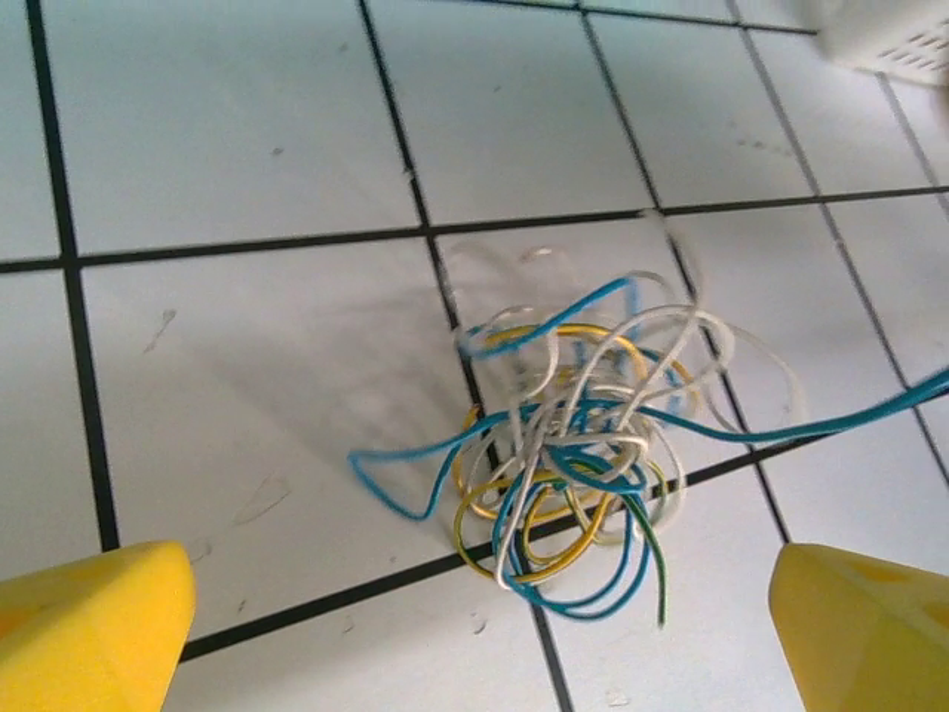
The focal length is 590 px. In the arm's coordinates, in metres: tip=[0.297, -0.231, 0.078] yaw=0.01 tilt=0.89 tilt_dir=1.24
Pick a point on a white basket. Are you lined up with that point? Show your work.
White basket: at (897, 37)
Spot straight below the gripper: (378, 576)
Gap right in the picture ≈ 0.235 m
Gap up in the picture ≈ 0.250 m
Picture right, in the arm's axes = (cos(yaw), sin(yaw)) = (cos(0.01), sin(0.01)) = (1.000, 0.010)
Picture up, in the arm's axes = (-sin(yaw), cos(yaw)) = (-0.010, 1.000)
Move = gap right × picture right + gap up × picture up = 0.235 × (1.000, 0.010) + 0.250 × (-0.010, 1.000) = (0.232, 0.252) m
Goal = tip + move = (0.297, -0.231) + (0.232, 0.252) = (0.529, 0.021) m
Length of the move = √(0.232² + 0.252²) = 0.343 m
Lined up (within 0.02 m)? 0.343 ≥ 0.02, so no
